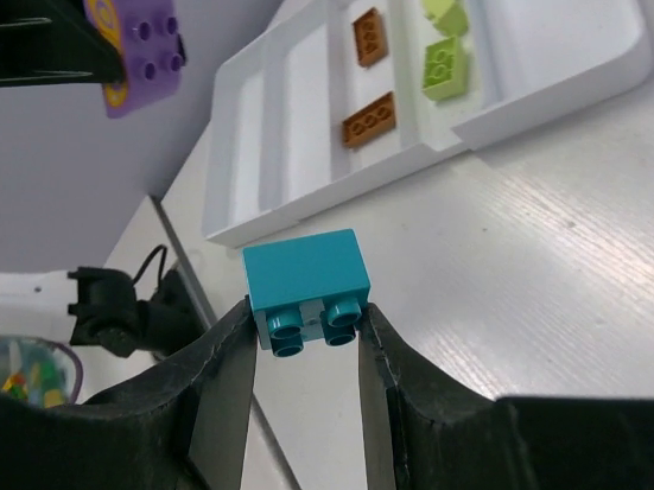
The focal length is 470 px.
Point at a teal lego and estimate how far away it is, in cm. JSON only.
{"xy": [309, 285], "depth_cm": 12.7}
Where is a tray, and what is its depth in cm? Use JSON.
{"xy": [557, 42], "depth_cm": 36.3}
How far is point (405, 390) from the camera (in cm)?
7.8
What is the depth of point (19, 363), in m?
0.843
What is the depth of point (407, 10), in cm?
48.4
